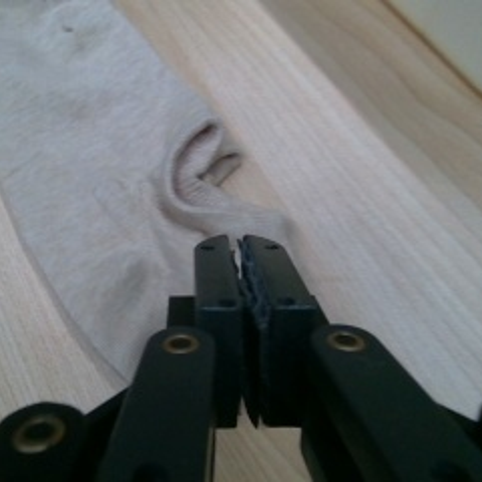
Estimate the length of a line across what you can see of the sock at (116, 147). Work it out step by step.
Real size ~ 8.8 cm
Edges: (13, 219), (197, 93)
Apparent size = sqrt((197 - 13)**2 + (219 - 93)**2) = 223 px
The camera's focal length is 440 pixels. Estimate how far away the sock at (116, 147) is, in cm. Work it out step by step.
Depth = focal length * real size / apparent size = 440 * 8.8 / 223 = 17.4 cm
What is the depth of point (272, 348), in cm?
7.3
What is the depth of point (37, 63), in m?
0.19
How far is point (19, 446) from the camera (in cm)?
5.2
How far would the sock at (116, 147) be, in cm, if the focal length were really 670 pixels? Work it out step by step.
Depth = focal length * real size / apparent size = 670 * 8.8 / 223 = 26.4 cm
